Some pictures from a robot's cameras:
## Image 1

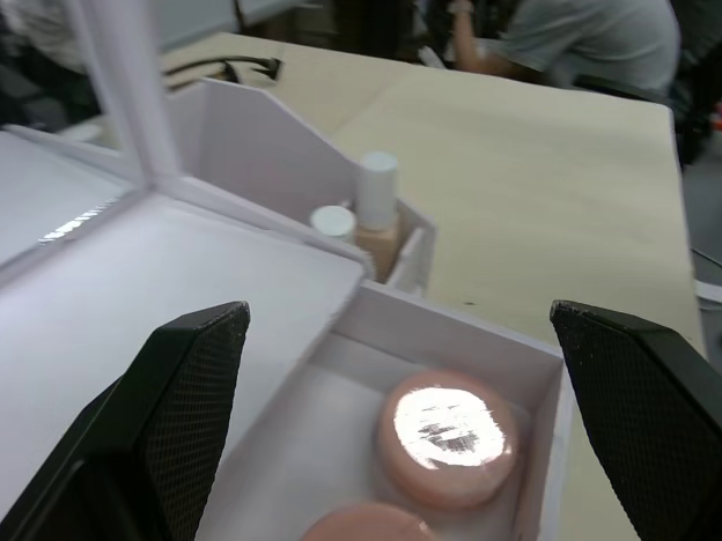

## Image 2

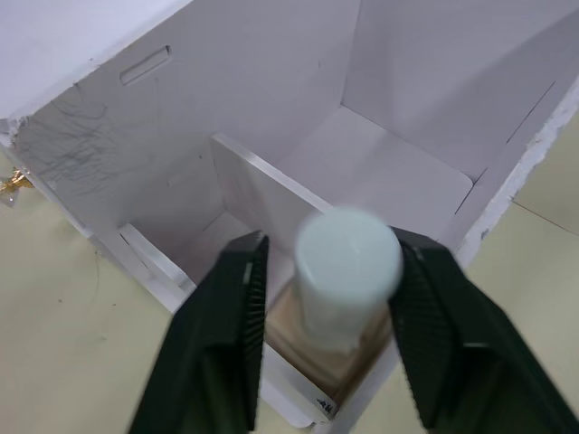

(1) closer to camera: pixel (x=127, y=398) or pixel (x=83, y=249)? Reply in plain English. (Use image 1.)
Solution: Pixel (x=127, y=398) is the nearer one.
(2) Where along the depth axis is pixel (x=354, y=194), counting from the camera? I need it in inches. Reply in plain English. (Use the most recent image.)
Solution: Estimated at 8.7 inches.
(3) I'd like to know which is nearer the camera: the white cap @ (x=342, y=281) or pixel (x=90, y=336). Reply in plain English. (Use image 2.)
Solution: That would be the white cap @ (x=342, y=281).
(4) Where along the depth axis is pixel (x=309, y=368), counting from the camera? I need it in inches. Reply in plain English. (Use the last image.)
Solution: Looks like 4.4 inches.
